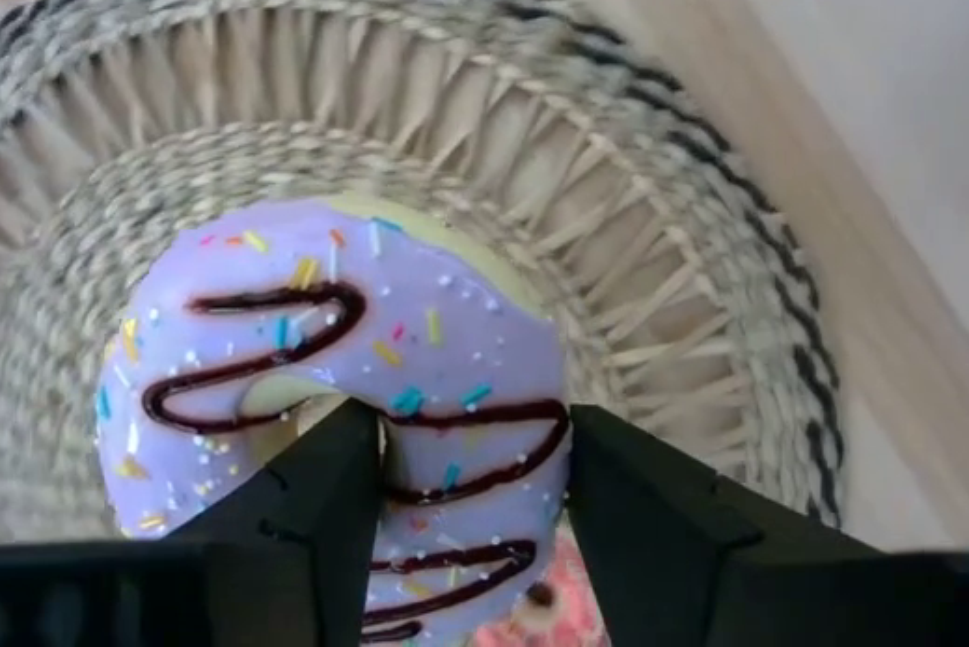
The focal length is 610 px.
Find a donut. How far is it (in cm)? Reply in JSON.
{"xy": [325, 295], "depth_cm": 8.6}
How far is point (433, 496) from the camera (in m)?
0.09
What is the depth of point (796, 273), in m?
0.18
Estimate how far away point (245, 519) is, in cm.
6.2
